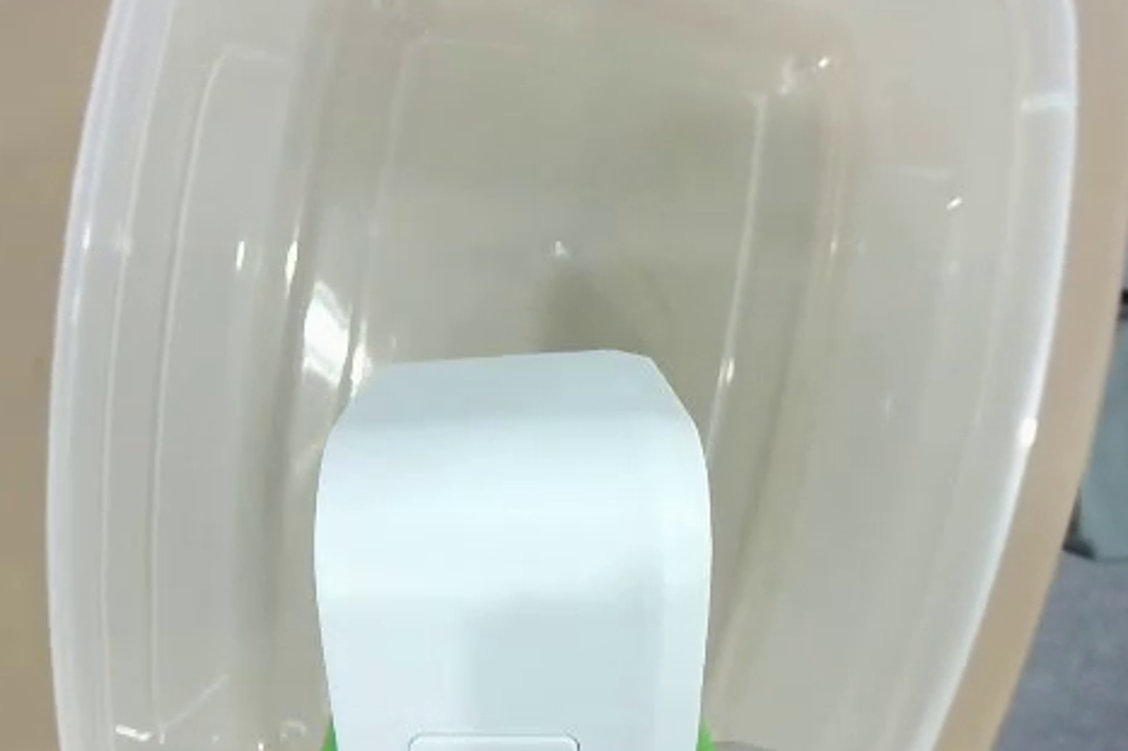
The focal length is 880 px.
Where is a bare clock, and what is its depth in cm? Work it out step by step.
Position in the image: (515, 556)
Endpoints: (326, 679), (701, 671)
Size in the image = √((701 - 326)² + (679 - 671)²) = 375 px
Physical size ≈ 4.2 cm
Distance from the camera = focal length × physical size / size in the image = 880 × 4.2 / 375 = 9.9 cm
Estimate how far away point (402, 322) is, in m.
0.275
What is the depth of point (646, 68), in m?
0.255
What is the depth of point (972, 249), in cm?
19.2
